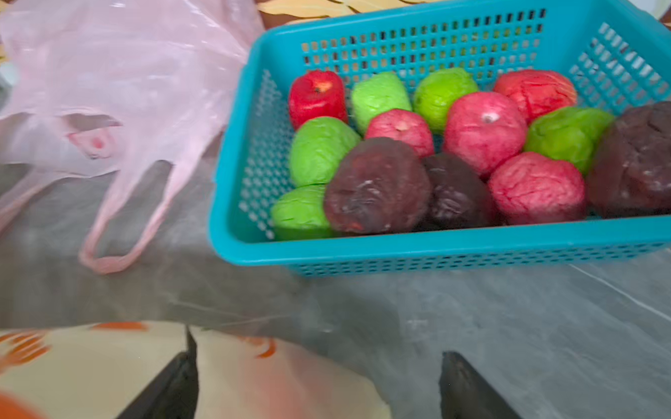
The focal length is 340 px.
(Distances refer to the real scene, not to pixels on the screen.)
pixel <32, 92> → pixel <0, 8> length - 23 cm.
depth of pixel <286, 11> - 42 cm.
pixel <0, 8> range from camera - 46 cm.
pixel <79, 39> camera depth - 35 cm.
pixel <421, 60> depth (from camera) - 37 cm.
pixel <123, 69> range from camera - 34 cm.
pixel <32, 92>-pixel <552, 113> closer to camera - Pixel <552, 113>.
